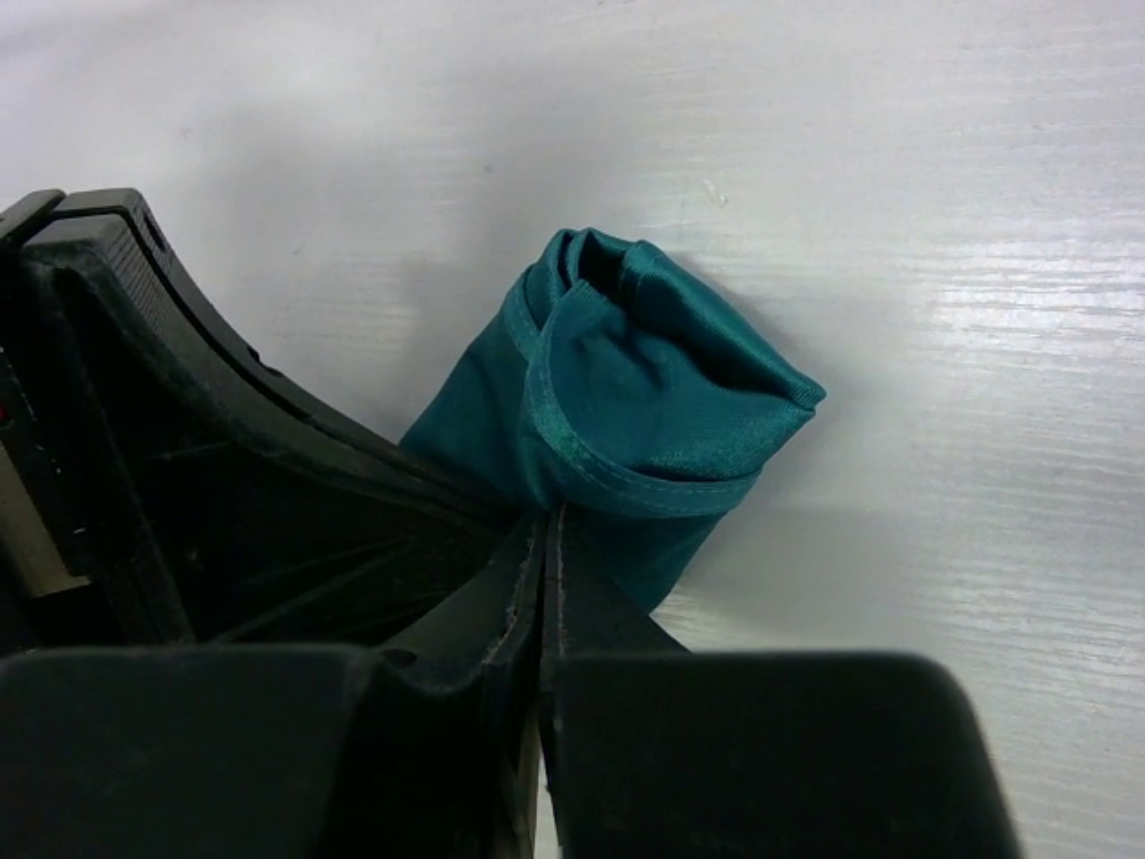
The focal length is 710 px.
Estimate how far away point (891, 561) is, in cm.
16.2
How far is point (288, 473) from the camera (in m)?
0.132
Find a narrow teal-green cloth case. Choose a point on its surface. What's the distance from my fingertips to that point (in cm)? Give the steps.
Where the fingertips would meet: pixel (551, 526), depth ≈ 14.9 cm
Narrow teal-green cloth case: pixel (618, 394), depth ≈ 15.4 cm
Forward = object depth − fingertip depth = 15.4 − 14.9 = 0.5 cm
Right of the fingertips ≈ 1.4 cm
Down from the fingertips ≈ -2.8 cm
Straight-line distance = √(forward² + right² + down²) = √(0.5² + 1.4² + (-2.8)²) = 3.2 cm
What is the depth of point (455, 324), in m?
0.196
